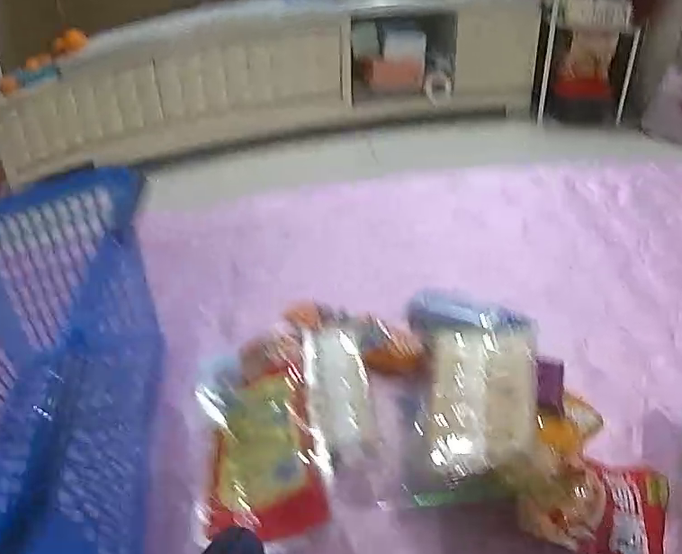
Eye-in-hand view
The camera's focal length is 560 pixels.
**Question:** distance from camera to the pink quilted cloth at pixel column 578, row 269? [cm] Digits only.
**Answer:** 40.8

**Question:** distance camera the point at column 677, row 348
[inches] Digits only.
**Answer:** 13.1

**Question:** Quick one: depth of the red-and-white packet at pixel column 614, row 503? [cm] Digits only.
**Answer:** 23.8

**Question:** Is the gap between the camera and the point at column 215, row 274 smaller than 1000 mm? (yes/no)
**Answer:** Yes.

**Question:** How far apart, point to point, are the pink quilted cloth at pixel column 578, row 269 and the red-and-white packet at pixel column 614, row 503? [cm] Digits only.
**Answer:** 21.6

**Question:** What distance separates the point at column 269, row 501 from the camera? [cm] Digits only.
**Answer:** 27.3

